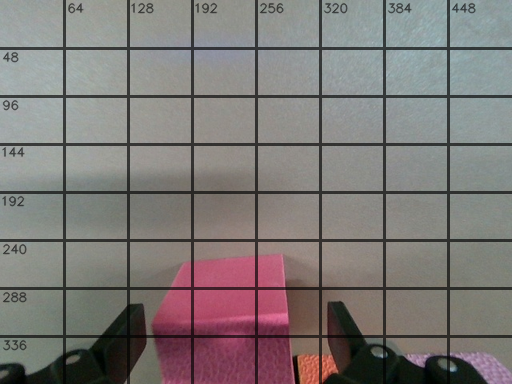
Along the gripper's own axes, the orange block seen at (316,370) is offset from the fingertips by 47 millimeters right, 50 millimeters down and 17 millimeters forward.
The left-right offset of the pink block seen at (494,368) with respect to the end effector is 149 millimeters right.
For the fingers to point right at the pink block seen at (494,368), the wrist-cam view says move down.
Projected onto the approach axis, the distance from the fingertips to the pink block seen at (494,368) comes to 9 millimeters.
